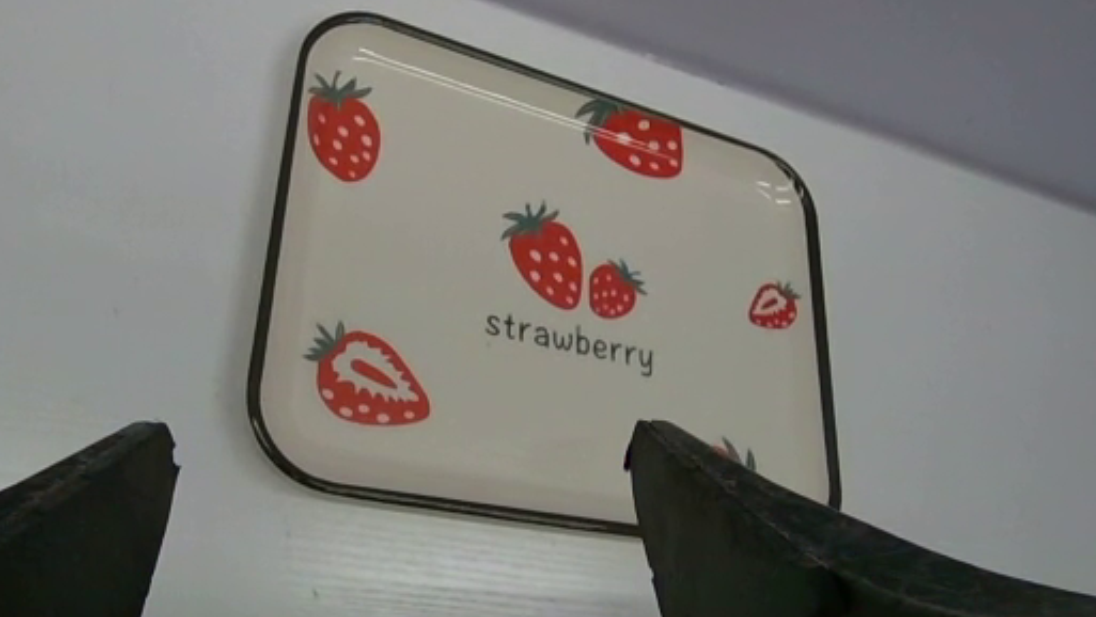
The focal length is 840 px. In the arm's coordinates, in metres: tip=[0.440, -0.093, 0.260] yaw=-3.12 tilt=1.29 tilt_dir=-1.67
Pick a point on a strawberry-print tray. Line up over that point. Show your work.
Strawberry-print tray: pixel (524, 263)
Spot straight below the gripper: (204, 575)
Offset right in the picture ≈ 0.158 m
Offset up in the picture ≈ 0.174 m
Picture right, in the arm's axes = (cos(yaw), sin(yaw)) = (cos(-3.12), sin(-3.12)) = (-1.000, -0.022)
Picture up, in the arm's axes = (-sin(yaw), cos(yaw)) = (0.022, -1.000)
Move = offset right × picture right + offset up × picture up = 0.158 × (-1.000, -0.022) + 0.174 × (0.022, -1.000) = (-0.154, -0.177) m
Goal = tip + move = (0.440, -0.093) + (-0.154, -0.177) = (0.286, -0.270) m
Distance to move = √((-0.154)² + (-0.177)²) = 0.235 m
Already lined up (within 0.02 m)? 0.235 ≥ 0.02, so no
